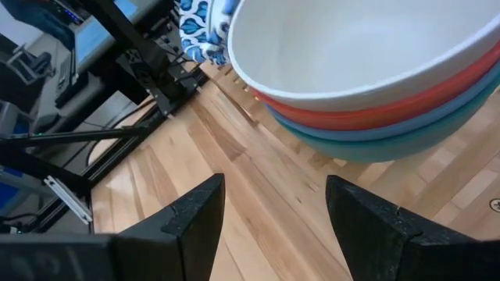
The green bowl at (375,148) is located 7 cm from the end effector's fingertips.
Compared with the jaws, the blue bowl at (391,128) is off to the right.
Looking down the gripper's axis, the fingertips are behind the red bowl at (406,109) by 2 cm.
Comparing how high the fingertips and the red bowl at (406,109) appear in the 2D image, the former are lower.
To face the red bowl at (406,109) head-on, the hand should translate 6 cm to the right and 3 cm up.
